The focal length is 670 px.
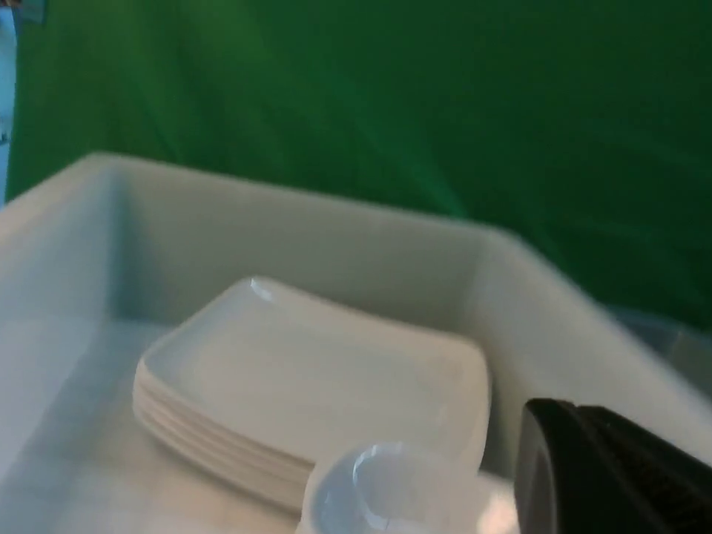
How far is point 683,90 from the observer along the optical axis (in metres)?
0.644

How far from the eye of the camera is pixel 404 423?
0.475 m

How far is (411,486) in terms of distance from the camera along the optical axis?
1.073 ft

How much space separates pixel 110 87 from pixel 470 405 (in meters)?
0.412

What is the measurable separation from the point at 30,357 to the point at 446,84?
0.420 metres

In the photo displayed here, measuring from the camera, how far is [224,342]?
0.505 m

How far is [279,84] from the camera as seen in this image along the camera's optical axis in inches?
23.80

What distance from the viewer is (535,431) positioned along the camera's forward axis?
10.5 cm

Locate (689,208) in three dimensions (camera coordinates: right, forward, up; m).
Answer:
(0.328, 0.683, 0.057)

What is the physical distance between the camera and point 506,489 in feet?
1.083

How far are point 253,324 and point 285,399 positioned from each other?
0.104m

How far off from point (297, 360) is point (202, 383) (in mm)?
95

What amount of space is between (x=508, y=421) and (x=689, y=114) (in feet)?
1.172

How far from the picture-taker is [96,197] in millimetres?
522

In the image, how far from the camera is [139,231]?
598 mm

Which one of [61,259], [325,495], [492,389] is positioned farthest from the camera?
[492,389]

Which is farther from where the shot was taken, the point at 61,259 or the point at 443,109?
the point at 443,109

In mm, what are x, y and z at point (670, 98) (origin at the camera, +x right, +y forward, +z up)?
(293, 645, 157)

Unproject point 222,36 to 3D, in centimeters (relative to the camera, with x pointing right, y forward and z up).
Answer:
(-11.7, 58.6, 20.2)

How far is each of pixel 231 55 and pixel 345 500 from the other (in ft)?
1.402

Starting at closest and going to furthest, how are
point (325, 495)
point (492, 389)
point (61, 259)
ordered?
point (325, 495), point (61, 259), point (492, 389)

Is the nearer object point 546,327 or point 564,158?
point 546,327

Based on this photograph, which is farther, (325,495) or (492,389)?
(492,389)
